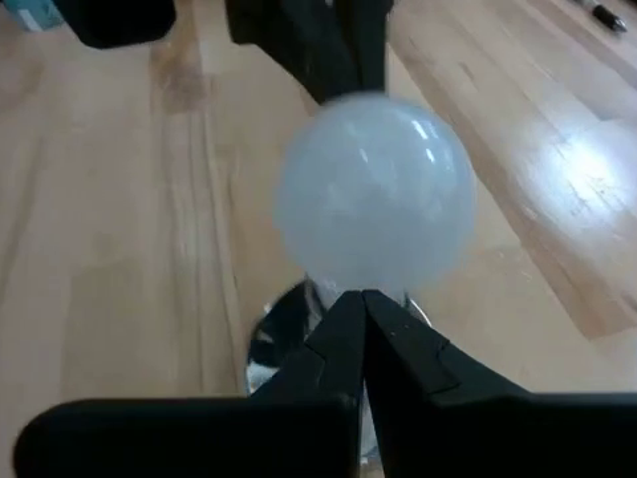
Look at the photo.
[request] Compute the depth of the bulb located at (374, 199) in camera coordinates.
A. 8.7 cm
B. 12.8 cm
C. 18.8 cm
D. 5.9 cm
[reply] B
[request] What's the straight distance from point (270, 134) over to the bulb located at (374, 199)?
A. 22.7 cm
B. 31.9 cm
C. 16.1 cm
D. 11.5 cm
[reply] A
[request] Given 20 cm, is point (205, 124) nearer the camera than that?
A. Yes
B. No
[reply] B
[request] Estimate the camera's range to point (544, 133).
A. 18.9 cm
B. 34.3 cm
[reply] B
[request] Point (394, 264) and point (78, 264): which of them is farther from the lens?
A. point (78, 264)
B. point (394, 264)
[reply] A
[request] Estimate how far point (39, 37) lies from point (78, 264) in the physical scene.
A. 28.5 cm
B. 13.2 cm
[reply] A
